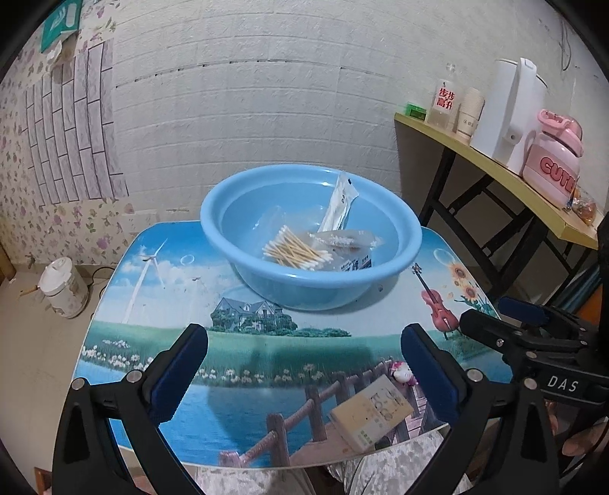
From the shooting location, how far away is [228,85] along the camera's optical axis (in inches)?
19.20

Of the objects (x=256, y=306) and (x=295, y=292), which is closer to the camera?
(x=295, y=292)

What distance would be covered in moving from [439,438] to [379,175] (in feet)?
2.453

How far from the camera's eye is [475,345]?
235mm

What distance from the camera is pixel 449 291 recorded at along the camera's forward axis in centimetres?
31.0

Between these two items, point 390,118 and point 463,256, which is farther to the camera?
point 463,256

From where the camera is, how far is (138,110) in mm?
465

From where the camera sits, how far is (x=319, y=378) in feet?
0.663

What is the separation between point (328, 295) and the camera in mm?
220

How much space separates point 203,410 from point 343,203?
292 millimetres

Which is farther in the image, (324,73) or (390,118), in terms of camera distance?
(390,118)

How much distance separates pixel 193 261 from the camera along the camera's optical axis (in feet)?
1.001

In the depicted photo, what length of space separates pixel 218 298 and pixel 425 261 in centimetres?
32.7

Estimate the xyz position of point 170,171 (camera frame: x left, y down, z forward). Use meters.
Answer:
(0.432, -0.279, 0.630)

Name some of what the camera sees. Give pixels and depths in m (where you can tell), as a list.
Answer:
- small yellow box (371, 412): 0.157 m
- blue basin (310, 236): 0.244 m
- picture table (126, 266): 0.280 m
- clear packet (350, 239)
- tall white packet (340, 201): 0.305 m

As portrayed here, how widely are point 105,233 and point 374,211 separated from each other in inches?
40.80

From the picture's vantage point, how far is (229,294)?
26.9 cm

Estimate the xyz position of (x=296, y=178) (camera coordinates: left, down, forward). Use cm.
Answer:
(1.2, -12.8, 36.0)
